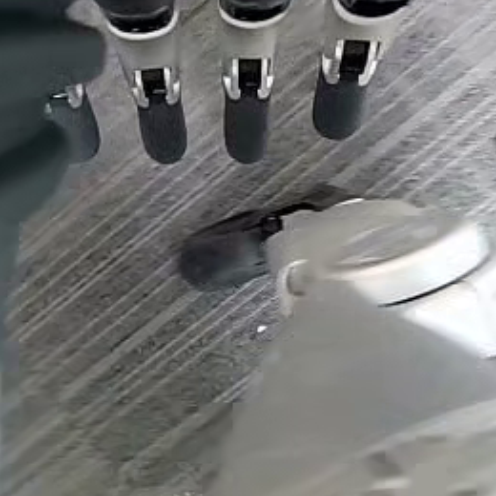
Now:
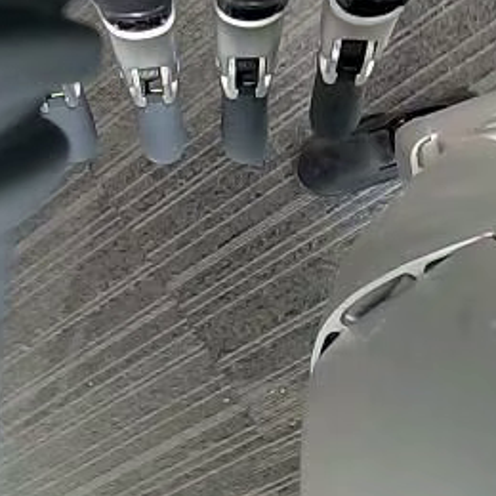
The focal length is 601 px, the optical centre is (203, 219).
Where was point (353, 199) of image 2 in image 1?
[237, 292]
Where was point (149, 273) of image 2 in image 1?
[39, 385]
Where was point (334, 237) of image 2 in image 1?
[224, 330]
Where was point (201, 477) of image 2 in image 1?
out of view
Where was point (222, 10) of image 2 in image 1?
on the gripper
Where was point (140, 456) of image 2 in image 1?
out of view
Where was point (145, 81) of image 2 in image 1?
on the gripper
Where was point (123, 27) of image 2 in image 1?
on the gripper
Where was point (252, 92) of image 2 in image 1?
on the gripper
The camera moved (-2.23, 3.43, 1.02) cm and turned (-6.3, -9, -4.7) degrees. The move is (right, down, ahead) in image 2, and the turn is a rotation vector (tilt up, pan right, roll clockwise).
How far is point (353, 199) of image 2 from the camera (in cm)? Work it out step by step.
Same point in image 1: (237, 292)
Lens distortion: small
With the camera's turn undone = (237, 292) rotated by (6.3, 9, 4.7) degrees = (329, 233)
Parallax in y = 233 - 199 = 34 px
Pixels from centre = 233 - 219 = 14 px
Depth = (focal length * move down - pixels from centre * move ahead) / parallax = (601 * 3.43 - 14 * 1.02) / 34 = (2061.43 - 14.28) / 34 = 2047.15 / 34 = 60.2 cm
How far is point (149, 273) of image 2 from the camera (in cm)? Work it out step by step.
Same point in image 1: (39, 385)
Lens distortion: small
With the camera's turn undone = (39, 385) rotated by (6.3, 9, 4.7) degrees = (130, 302)
Parallax in y = 302 - 273 = 29 px
Pixels from centre = 302 - 219 = 83 px
Depth = (focal length * move down - pixels from centre * move ahead) / parallax = (601 * 3.43 - 83 * 1.02) / 29 = (2061.43 - 84.66) / 29 = 1976.77 / 29 = 68.2 cm
